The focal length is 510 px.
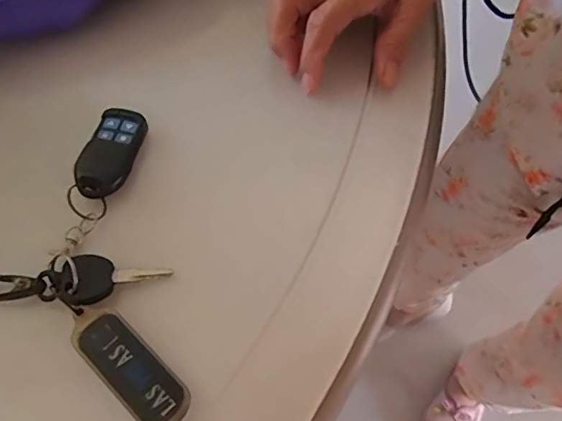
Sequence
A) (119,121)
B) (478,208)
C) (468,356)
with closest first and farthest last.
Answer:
(119,121) < (478,208) < (468,356)

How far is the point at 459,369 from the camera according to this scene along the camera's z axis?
0.94 metres

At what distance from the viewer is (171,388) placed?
0.799 feet

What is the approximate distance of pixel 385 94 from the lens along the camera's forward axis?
366mm

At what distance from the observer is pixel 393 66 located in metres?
0.36

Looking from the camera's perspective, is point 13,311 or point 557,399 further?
point 557,399

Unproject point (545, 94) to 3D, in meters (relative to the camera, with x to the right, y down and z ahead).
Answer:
(0.236, -0.103, 0.484)

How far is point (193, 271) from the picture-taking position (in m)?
0.29

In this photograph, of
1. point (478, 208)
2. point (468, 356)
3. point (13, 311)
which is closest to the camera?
point (13, 311)

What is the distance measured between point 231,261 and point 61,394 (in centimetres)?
11.3

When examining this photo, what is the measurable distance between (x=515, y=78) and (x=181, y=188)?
358mm

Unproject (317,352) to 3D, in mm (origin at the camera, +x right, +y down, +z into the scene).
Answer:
(18, 74, 263)

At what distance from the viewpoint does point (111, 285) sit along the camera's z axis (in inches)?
10.59

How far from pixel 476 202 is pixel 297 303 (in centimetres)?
36.8

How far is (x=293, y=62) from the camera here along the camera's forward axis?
1.177 ft

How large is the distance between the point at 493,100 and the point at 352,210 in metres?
0.30

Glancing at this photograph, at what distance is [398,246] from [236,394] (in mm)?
126

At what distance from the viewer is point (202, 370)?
0.821 feet

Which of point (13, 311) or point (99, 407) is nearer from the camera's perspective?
point (99, 407)

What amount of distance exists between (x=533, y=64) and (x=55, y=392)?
1.574 ft

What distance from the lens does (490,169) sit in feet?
1.81

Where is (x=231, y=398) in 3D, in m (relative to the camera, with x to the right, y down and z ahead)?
(-0.025, 0.093, 0.246)
